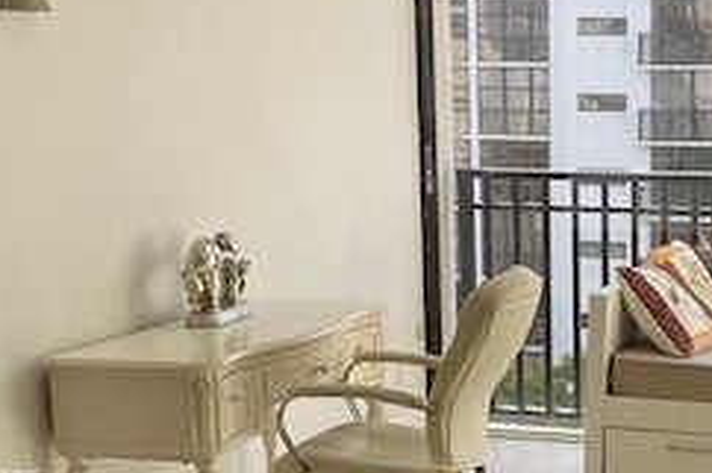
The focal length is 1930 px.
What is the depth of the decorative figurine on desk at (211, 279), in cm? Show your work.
Edges: (217, 232), (216, 326)
Actual size ≈ 25.4 cm
Size in the image = √((217 - 216)² + (326 - 232)²) = 94 px
Distance from the camera = focal length · actual size / size in the image = 1930 · 25.4 / 94 = 521.5 cm
